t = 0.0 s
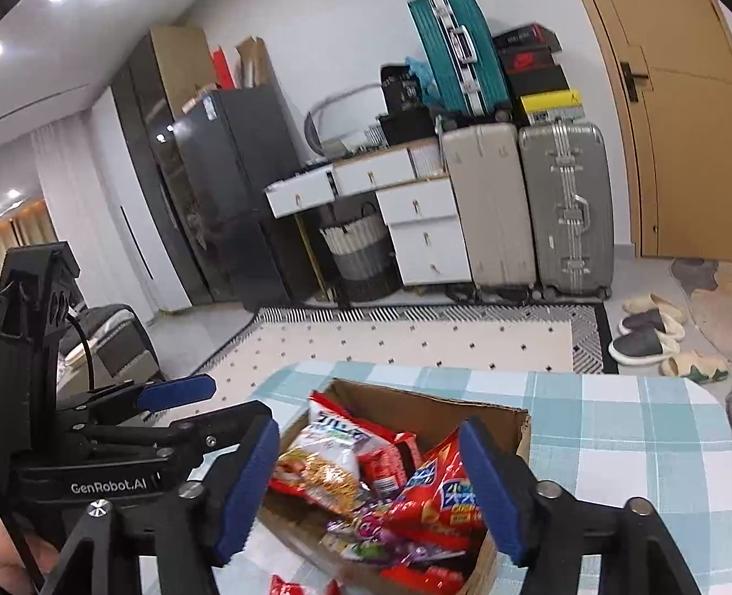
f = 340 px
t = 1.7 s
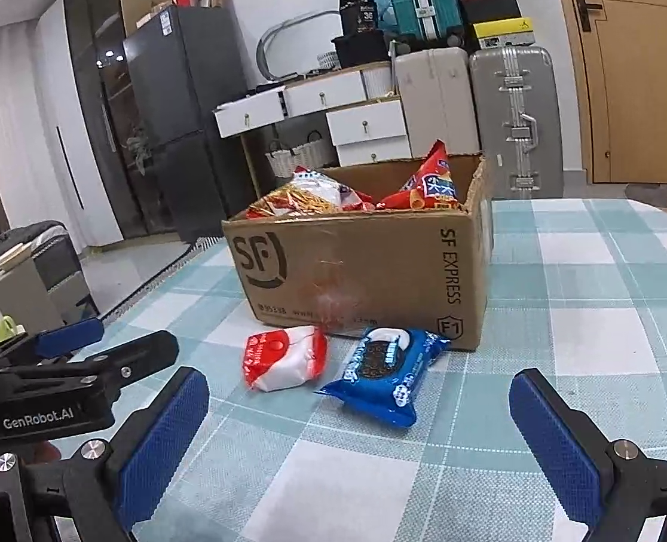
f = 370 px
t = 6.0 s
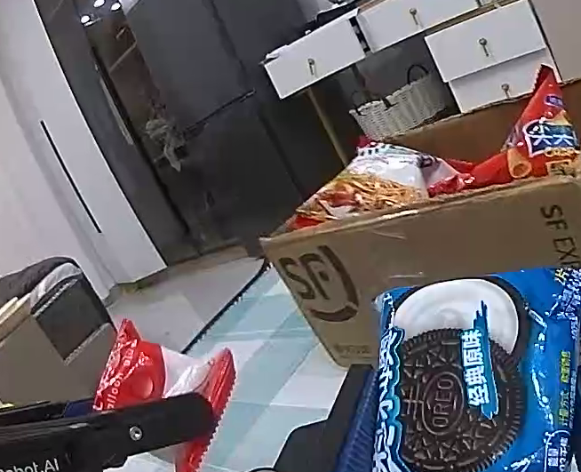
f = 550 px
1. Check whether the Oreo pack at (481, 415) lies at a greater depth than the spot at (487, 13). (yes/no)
No
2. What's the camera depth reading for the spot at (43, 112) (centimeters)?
Approximately 368.6 cm.
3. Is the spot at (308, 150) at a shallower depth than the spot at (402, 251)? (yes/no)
No
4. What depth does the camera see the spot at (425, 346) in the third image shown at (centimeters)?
I'd say 11.4 cm.
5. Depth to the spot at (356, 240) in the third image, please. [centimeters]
It's 30.6 cm away.
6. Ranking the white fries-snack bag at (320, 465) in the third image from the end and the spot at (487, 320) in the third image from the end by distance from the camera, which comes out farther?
The spot at (487, 320) in the third image from the end, by depth.
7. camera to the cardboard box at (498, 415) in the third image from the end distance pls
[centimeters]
I'd estimate 25.7 cm.
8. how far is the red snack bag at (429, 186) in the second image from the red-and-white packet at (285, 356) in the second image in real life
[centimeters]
My estimate is 18.5 cm.
